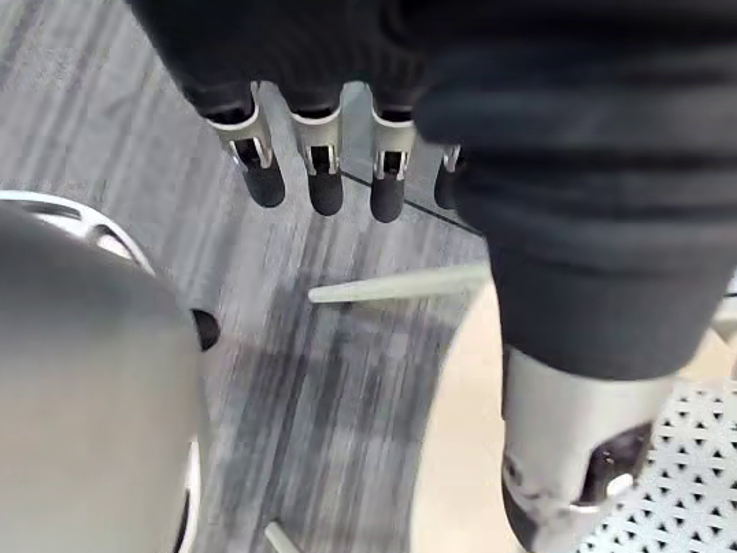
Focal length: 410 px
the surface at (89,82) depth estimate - 0.559 m
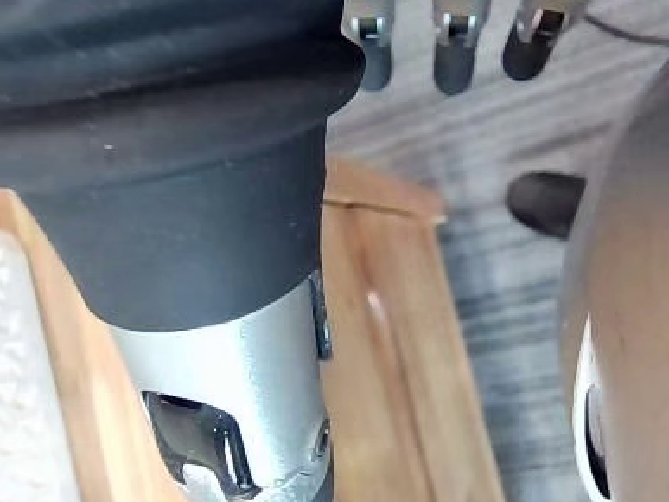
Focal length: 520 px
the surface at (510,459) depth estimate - 0.577 m
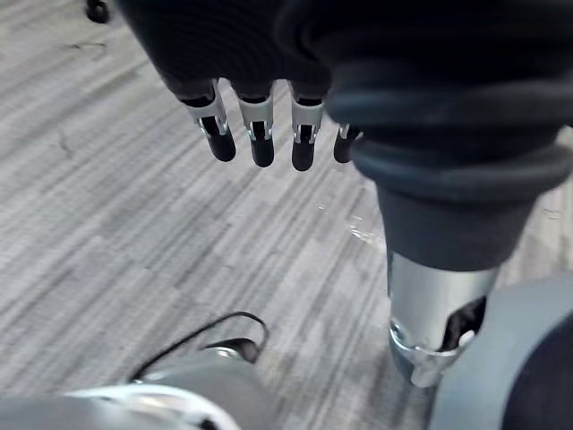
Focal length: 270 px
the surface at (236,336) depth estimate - 0.540 m
